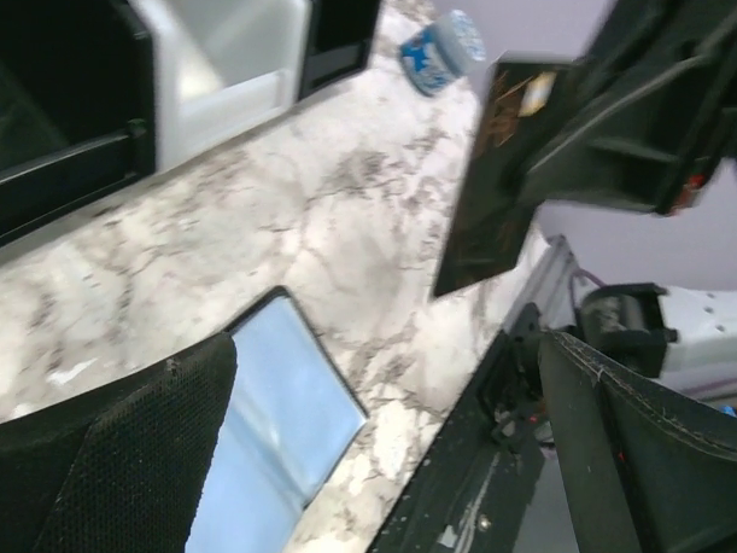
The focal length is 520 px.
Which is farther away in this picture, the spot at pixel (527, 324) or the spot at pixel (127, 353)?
the spot at pixel (527, 324)

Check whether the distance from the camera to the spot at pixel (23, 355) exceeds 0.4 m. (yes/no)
no

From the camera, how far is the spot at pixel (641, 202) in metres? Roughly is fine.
about 0.21 m

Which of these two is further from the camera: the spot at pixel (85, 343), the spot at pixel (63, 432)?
the spot at pixel (85, 343)

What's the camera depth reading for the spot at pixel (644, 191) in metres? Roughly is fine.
about 0.21 m

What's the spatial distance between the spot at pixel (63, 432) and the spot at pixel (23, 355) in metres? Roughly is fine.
about 0.16 m

